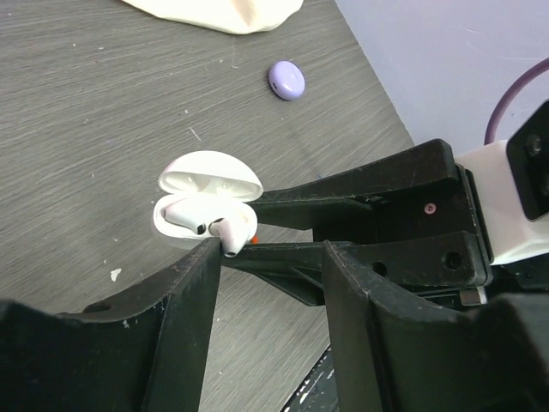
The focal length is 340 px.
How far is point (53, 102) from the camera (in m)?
0.267
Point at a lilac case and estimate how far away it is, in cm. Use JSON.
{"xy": [286, 79], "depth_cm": 40.6}
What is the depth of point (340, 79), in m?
0.507
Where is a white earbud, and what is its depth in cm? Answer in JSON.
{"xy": [226, 233], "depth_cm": 15.2}
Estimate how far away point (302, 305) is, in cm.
35.7
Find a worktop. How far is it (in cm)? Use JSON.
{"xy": [86, 129], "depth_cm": 27.7}
